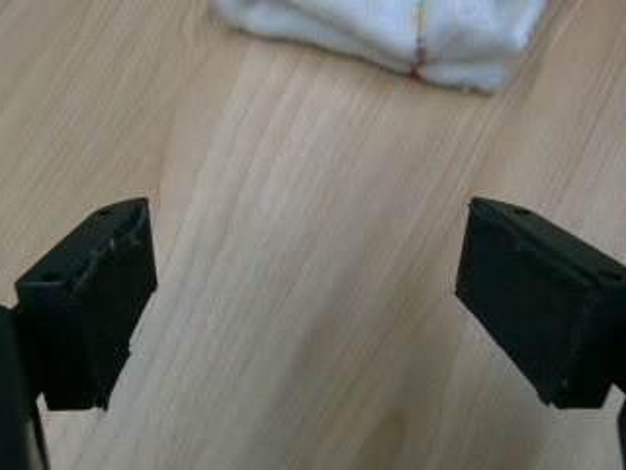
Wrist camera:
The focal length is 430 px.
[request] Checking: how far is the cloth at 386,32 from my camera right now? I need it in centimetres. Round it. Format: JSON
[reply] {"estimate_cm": 15}
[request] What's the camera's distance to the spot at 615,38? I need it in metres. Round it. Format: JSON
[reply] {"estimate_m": 0.15}
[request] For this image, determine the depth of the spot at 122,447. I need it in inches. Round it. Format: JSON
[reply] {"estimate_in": 5}
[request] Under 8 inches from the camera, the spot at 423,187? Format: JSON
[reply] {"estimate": true}
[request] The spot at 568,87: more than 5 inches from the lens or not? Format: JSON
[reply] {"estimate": true}
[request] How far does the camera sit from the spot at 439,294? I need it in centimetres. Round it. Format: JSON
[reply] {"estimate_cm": 14}
